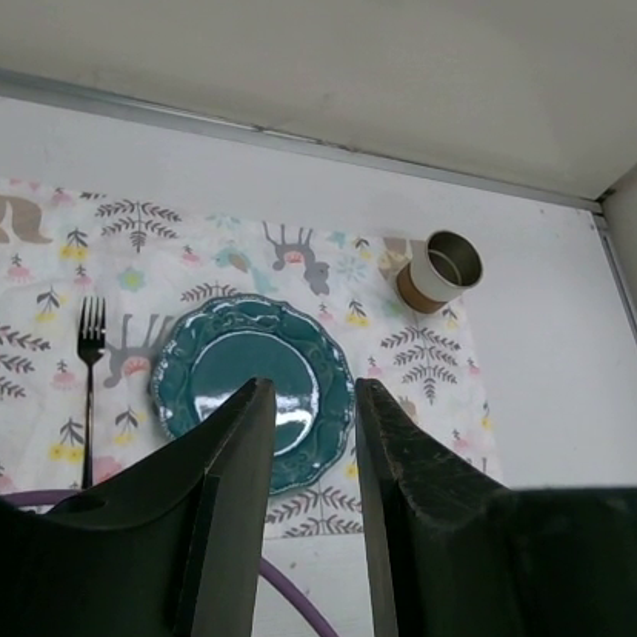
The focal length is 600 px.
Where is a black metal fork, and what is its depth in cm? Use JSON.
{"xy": [93, 306], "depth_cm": 57.1}
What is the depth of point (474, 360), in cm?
74.1
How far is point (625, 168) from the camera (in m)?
0.962
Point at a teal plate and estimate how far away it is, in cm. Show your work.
Position in the image: (240, 337)
Edge pixels: (171, 338), (347, 437)
Size in the image = √((347 − 171)² + (437 − 338)²) = 202 px
Physical size ≈ 20.0 cm
Distance from the camera = focal length × physical size ÷ size in the image = 600 × 20.0 ÷ 202 = 59.4 cm
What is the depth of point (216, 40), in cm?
64.5
